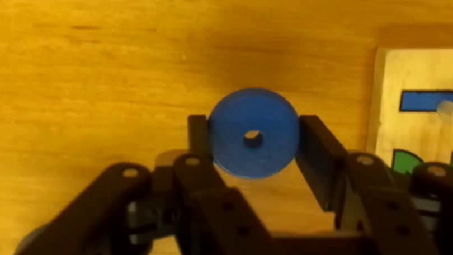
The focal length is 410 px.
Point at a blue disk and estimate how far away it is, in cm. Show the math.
Pixel: (252, 154)
Edge pixels: (254, 88), (254, 178)
Span in pixels = 178 - 88 = 90 px
Real span ≈ 3.6 cm
Depth = focal length * real span / span in pixels = 410 * 3.6 / 90 = 16.4 cm
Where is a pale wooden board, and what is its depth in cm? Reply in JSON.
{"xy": [411, 69], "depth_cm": 17.7}
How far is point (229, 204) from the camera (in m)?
0.10
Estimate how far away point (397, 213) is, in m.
0.09
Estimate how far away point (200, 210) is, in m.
0.10
